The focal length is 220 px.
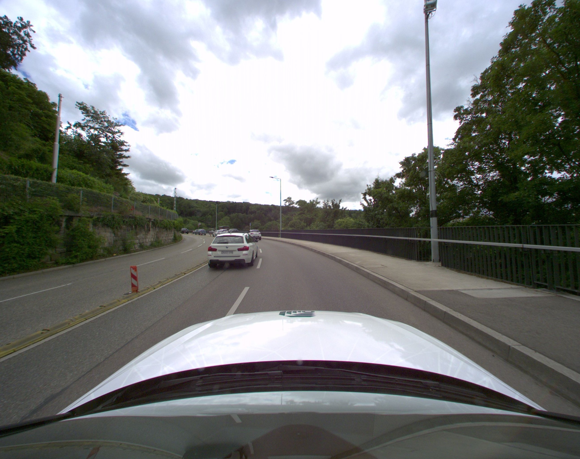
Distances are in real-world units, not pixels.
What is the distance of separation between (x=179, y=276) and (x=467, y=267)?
903cm

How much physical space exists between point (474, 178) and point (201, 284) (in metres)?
13.0

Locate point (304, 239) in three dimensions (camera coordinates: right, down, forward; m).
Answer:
(1.29, 1.36, 27.24)

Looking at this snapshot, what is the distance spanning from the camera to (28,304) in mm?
5078

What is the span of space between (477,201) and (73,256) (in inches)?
768

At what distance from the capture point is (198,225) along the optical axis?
76105mm

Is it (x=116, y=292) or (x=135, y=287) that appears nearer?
(x=116, y=292)

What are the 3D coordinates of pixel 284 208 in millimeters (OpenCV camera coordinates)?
(-2019, -4300, 48069)

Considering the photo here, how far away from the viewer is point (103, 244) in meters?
12.3

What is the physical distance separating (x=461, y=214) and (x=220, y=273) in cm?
1426

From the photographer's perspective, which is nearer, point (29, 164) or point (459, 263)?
point (459, 263)

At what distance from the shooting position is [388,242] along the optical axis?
10640mm

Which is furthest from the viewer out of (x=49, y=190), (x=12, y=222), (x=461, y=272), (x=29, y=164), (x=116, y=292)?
(x=29, y=164)

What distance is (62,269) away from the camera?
9758mm

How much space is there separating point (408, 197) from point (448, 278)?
314 inches

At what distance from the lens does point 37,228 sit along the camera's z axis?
8.80m

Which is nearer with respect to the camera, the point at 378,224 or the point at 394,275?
the point at 394,275

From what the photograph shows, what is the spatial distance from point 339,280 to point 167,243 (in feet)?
76.0

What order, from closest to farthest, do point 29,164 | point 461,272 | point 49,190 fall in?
point 461,272 < point 49,190 < point 29,164

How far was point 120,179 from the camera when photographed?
31758 mm

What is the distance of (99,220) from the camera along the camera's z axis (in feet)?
41.3

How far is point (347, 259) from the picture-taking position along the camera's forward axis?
30.8 feet

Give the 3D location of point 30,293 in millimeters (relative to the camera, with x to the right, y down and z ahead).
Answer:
(-7299, 1792, 6014)
